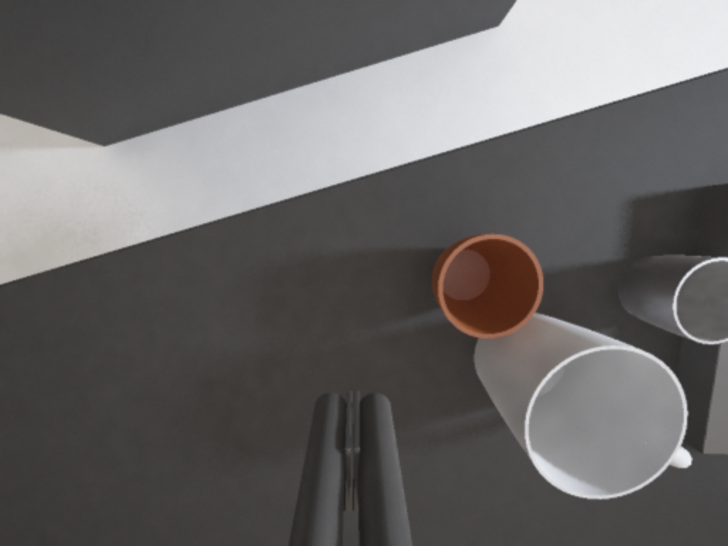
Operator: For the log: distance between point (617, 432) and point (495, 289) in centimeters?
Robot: 10.1
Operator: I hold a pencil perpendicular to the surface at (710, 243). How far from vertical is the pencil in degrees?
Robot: 90
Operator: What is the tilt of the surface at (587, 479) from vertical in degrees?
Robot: 1
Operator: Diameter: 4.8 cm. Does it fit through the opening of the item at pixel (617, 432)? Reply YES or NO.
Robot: YES
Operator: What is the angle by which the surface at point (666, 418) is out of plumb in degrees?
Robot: 1
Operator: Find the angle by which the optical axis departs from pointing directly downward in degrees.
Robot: 8
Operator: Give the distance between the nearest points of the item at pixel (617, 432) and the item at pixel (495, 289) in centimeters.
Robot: 0.8
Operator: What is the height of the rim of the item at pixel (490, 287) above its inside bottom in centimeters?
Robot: 4.8
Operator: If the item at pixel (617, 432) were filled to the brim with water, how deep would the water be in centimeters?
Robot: 8.4
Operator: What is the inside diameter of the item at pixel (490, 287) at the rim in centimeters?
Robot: 5.2
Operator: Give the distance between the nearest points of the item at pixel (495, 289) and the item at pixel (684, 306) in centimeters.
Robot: 7.9
